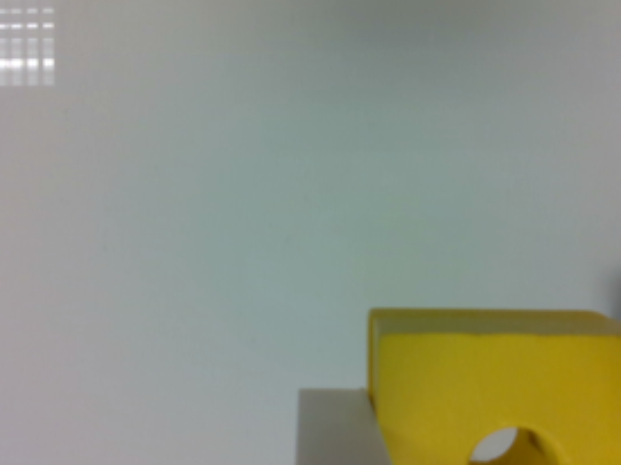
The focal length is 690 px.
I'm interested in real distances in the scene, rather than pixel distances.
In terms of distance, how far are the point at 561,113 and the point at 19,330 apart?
0.238 metres

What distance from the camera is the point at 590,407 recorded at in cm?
11.5

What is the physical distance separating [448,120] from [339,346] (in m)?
0.103

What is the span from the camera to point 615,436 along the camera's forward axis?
0.115 meters

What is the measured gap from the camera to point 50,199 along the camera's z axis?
0.288 meters

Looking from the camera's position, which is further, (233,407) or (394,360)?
(233,407)

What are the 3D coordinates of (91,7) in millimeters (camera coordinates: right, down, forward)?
(-89, -91, 286)

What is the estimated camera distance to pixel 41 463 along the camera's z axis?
11.42 inches

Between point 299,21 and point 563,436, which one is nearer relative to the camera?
point 563,436

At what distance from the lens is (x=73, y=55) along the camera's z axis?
28.7cm

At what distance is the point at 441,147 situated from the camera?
0.282 metres

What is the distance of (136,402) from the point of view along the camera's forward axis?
0.947ft

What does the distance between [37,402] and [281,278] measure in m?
0.112

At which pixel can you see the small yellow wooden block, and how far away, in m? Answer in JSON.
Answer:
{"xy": [511, 391], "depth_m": 0.114}

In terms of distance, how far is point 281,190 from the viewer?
28.5cm

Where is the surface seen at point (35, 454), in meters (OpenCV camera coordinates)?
(-0.113, 0.091, 0.290)

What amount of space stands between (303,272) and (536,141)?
0.358 ft
